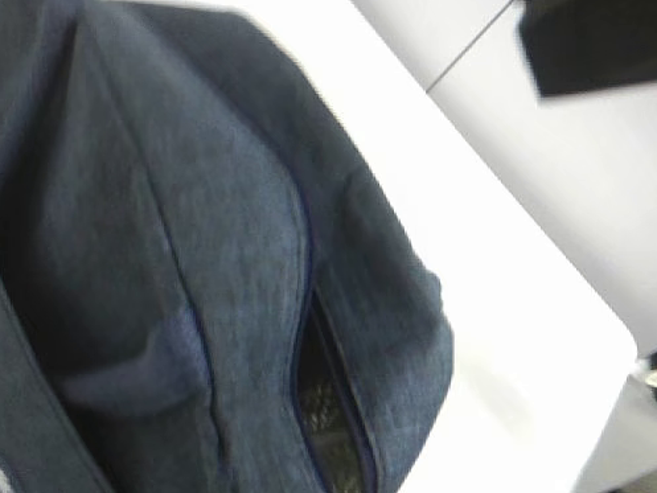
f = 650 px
1. Do you think the surface at x=202, y=254 or the surface at x=651, y=300 is closer to the camera? Use a full sentence.
For the surface at x=202, y=254 versus the surface at x=651, y=300, closer to the camera is the surface at x=202, y=254.
2. Distance of the surface at x=0, y=40 from the lens? Use a full sentence.
Looking through the camera, the surface at x=0, y=40 is about 9.5 inches away.
3. How far is the surface at x=142, y=153 from me, looking through this camera? Use a full sentence.
The surface at x=142, y=153 is at a depth of 8.0 inches.
4. Give the depth of the surface at x=604, y=246 relative to the camera. Use a full sentence.
The estimated depth of the surface at x=604, y=246 from the camera is 27.9 inches.
5. Could you estimate how far the surface at x=138, y=86 is from the camera? Use a full sentence.
The z-distance from the camera to the surface at x=138, y=86 is 8.3 inches.
6. Give me the depth of the surface at x=259, y=217. Use a full sentence.
The camera is separated from the surface at x=259, y=217 by 8.1 inches.
